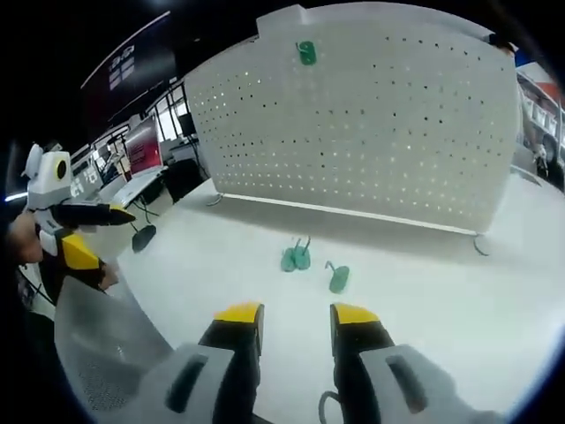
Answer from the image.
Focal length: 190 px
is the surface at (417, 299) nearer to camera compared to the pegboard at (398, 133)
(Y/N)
Y
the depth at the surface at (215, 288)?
27 cm
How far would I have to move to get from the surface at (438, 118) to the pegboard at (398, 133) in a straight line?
8 cm
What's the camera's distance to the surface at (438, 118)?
19 cm
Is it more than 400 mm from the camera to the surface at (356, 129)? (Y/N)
N
